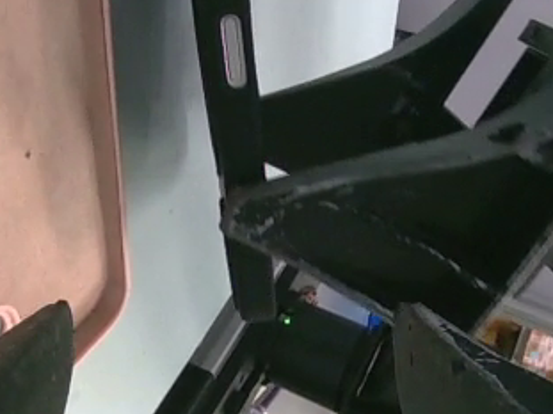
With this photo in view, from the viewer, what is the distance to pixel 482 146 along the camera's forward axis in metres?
0.19

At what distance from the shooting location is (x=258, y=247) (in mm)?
199

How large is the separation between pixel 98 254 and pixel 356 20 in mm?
272

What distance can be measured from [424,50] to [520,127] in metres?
0.08

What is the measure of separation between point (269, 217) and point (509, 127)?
68mm

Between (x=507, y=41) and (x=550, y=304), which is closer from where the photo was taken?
(x=507, y=41)

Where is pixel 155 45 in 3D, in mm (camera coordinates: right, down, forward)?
(-42, -56, 242)

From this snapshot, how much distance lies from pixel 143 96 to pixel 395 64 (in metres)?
0.09

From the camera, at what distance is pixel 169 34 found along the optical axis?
0.25 m

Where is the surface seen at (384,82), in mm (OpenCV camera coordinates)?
(40, -46, 260)

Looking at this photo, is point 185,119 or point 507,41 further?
point 507,41

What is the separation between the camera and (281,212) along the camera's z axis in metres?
0.19

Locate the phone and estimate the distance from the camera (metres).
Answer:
[221, 38], 0.179 metres

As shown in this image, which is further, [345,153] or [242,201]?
[345,153]

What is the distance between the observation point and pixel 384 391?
425 mm

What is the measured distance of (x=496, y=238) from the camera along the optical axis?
0.632 feet

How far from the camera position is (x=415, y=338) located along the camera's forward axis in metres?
0.13

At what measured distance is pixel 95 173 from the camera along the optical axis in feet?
0.74
